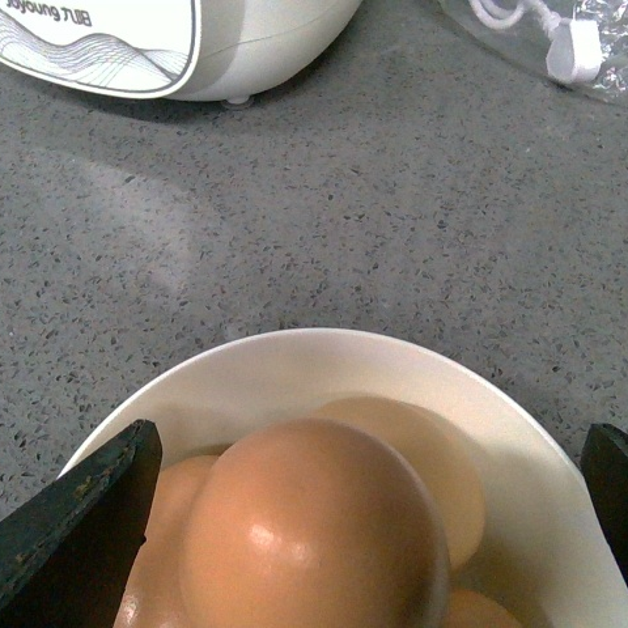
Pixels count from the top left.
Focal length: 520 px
To touch the white bowl at (543, 561), the robot must shift its gripper 41 millimeters right, 32 millimeters down and 5 millimeters back.
